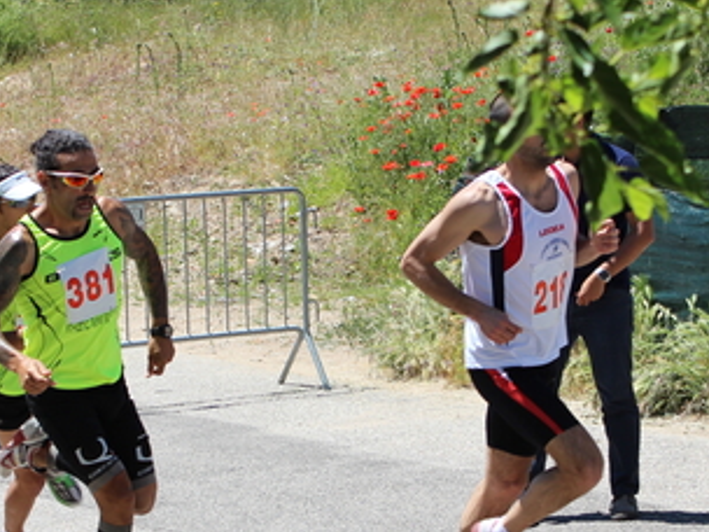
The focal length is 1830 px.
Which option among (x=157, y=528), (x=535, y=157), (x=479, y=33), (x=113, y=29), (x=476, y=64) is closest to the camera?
(x=476, y=64)

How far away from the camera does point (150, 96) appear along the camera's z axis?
22502mm

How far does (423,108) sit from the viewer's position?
16.6m

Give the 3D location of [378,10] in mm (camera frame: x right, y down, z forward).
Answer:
(315, -3335, 24111)

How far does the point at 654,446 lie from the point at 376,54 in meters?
12.0

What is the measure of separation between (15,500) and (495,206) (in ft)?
7.91

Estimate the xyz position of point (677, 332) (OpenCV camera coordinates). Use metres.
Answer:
(1.92, 0.40, 11.02)

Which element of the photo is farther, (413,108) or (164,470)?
(413,108)

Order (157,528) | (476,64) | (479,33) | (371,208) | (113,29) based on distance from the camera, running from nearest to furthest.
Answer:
(476,64) < (157,528) < (371,208) < (479,33) < (113,29)

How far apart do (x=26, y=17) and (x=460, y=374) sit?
1746cm

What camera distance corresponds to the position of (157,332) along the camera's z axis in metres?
7.30

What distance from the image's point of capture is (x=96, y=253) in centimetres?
675

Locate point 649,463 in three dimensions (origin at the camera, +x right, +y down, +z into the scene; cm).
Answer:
(154, 103, 964)

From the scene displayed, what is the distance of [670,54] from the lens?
322 centimetres

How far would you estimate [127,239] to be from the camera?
7.09 m

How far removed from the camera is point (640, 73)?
10.8 feet

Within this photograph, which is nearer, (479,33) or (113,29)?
(479,33)

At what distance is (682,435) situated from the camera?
10.4 metres

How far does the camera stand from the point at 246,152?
19.5 m

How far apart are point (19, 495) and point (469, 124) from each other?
9308 mm

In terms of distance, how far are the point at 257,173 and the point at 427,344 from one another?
6646 millimetres

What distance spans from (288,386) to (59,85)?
1275cm

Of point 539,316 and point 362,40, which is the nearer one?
point 539,316
